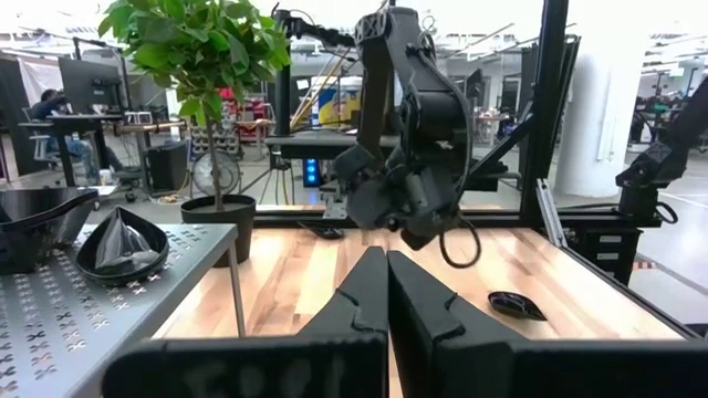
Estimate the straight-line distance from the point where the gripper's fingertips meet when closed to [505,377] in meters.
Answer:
0.070

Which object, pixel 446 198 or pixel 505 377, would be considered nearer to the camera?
pixel 505 377

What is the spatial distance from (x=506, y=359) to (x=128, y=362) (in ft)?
0.130

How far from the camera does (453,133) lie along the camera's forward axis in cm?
38.8

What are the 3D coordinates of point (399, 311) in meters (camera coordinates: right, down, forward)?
(0.010, 0.025, 0.082)

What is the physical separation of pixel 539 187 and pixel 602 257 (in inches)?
8.59

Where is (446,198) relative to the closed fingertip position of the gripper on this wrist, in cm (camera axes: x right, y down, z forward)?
(9.3, -2.4, 30.6)

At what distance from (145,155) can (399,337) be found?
373.7 cm

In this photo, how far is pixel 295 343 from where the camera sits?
36mm

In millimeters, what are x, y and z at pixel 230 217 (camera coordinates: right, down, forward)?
(-206, 24, 582)

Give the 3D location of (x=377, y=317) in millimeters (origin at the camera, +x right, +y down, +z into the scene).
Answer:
(4, 21, 65)

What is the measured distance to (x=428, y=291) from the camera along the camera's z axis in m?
0.076

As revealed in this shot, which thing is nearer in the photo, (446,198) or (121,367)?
(121,367)

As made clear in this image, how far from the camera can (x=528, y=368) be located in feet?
0.121

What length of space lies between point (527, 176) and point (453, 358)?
2.433 feet

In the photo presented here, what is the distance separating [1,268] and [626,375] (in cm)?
33.1

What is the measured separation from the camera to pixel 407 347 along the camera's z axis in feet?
0.255

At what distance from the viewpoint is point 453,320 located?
6.5 centimetres

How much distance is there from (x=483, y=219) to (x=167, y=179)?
10.822 ft

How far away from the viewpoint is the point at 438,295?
0.244 ft

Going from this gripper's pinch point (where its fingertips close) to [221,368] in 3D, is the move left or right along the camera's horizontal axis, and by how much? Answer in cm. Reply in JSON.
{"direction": "left", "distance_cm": 2.4}

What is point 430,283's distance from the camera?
0.081 metres

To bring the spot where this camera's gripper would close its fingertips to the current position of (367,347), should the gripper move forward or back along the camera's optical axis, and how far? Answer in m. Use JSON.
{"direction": "back", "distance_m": 0.073}

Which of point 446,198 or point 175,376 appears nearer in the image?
point 175,376

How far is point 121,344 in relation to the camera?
0.546 ft
